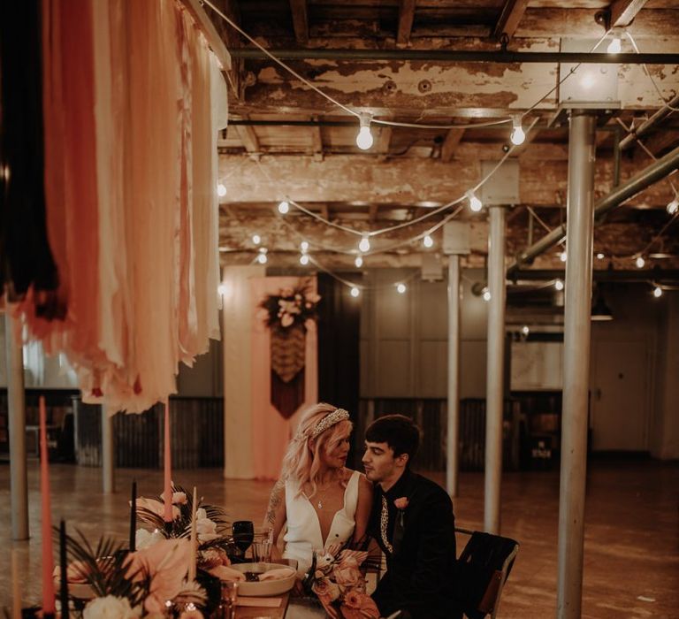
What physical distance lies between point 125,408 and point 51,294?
41 cm

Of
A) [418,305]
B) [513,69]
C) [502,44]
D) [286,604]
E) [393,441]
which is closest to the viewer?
[286,604]

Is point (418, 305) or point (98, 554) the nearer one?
point (98, 554)

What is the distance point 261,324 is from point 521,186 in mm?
4186

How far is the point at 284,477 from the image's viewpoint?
3.09 metres

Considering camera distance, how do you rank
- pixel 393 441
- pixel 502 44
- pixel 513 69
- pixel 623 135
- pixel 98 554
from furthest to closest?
pixel 623 135 > pixel 513 69 > pixel 502 44 > pixel 393 441 > pixel 98 554

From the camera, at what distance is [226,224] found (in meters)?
9.17

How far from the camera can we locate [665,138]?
217 inches

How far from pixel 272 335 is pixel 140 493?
8.83 ft

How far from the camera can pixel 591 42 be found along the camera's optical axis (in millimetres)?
3734

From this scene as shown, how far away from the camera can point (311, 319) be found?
29.1 feet

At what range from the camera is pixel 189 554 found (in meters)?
1.57

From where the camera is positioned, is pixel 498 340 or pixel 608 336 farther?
pixel 608 336

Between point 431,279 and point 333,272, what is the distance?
1.84 metres

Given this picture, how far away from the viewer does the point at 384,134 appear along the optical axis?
5266mm

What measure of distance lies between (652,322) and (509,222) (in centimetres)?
480

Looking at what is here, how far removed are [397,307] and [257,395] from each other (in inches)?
118

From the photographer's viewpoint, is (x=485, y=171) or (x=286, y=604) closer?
(x=286, y=604)

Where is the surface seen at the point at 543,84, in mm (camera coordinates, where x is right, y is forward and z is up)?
(1278, 3965, 1411)

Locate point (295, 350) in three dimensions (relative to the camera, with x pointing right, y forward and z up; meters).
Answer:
(-0.62, 8.89, -0.58)

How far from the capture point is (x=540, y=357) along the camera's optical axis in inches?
459

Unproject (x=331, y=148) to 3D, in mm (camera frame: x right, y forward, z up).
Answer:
(-73, 6121, 1563)

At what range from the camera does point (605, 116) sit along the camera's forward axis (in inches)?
150
